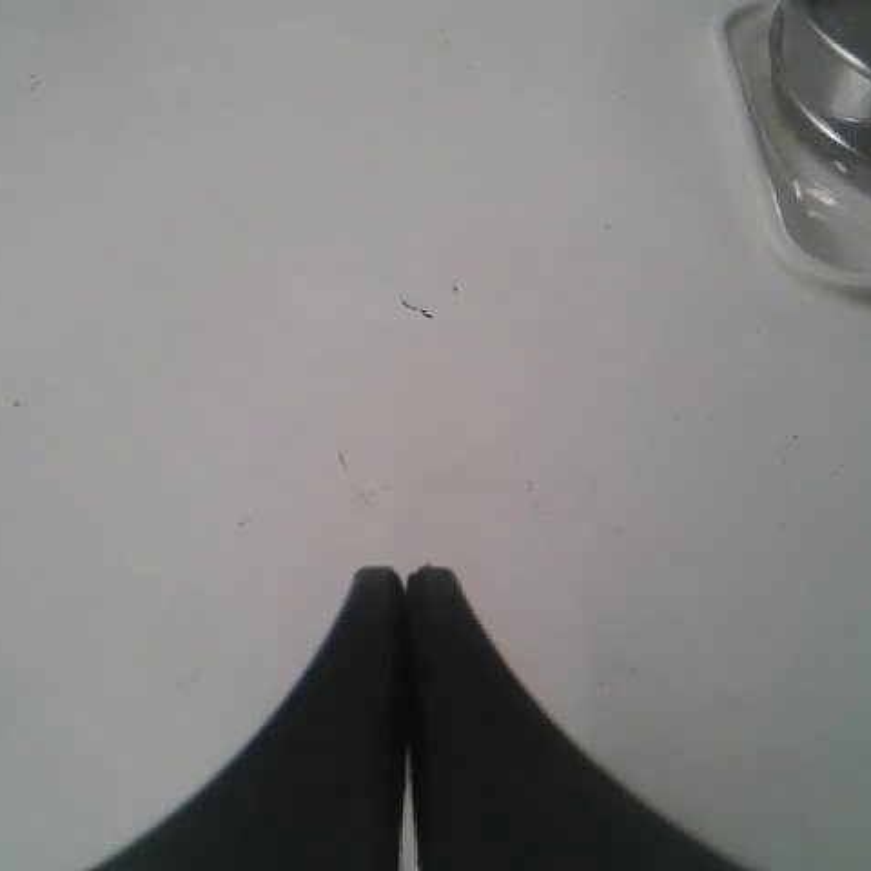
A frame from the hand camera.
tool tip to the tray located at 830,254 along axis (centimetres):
20.8
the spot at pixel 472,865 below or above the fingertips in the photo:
below
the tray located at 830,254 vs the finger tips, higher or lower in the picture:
higher
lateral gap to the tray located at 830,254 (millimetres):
right: 150
